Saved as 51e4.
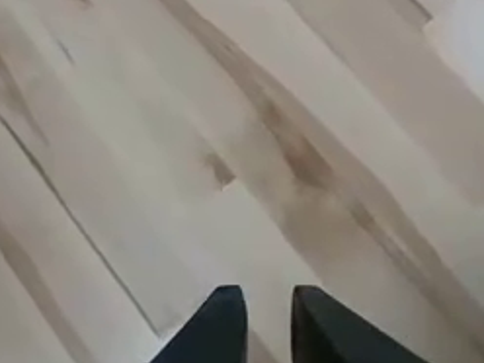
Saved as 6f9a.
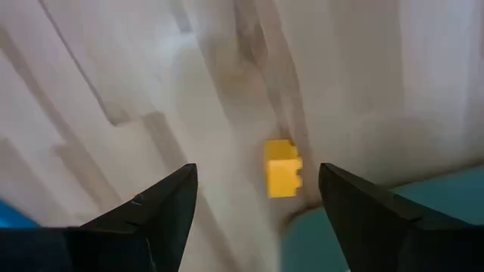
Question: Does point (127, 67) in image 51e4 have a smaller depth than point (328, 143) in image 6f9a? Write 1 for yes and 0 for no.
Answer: 0

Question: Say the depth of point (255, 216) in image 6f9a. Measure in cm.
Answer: 23.1 centimeters.

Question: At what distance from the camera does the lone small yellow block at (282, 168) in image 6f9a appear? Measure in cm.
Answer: 17.2 centimeters.

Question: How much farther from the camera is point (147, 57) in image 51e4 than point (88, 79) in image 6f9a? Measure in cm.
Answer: 19.9 centimeters.

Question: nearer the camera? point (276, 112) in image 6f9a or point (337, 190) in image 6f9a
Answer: Point (337, 190) in image 6f9a.

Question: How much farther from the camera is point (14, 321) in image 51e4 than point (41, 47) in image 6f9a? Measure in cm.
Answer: 17.6 centimeters.

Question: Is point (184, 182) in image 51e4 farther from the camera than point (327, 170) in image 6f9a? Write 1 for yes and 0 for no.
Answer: 1

